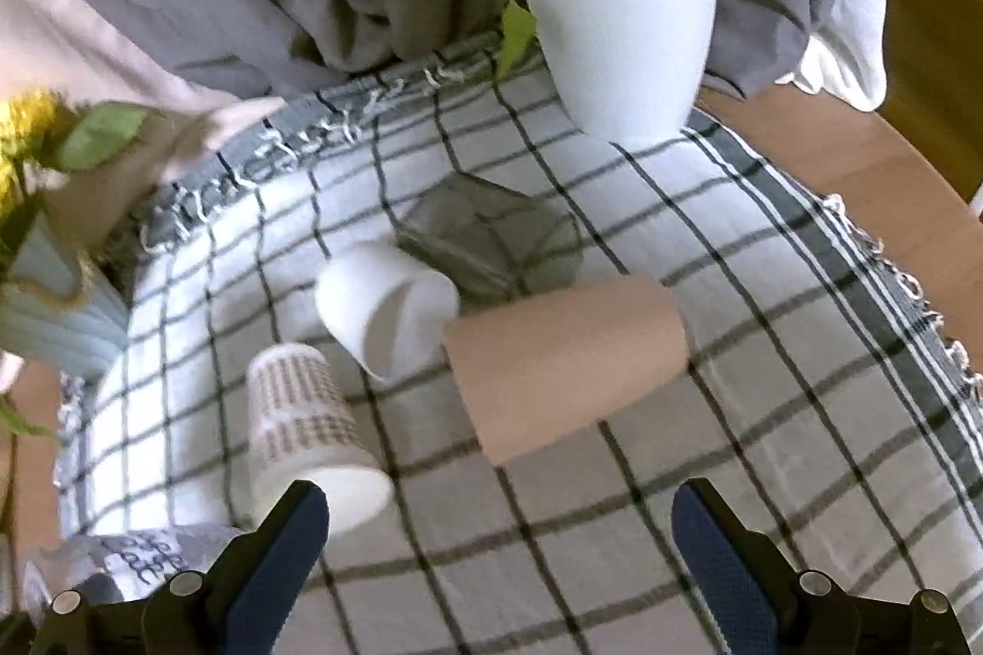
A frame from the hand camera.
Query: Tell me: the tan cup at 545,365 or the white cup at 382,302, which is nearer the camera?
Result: the tan cup
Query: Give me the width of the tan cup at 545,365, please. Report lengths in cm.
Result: ~6.3 cm
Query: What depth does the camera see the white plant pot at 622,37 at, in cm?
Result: ~24.4 cm
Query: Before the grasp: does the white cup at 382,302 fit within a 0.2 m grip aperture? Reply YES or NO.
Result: YES
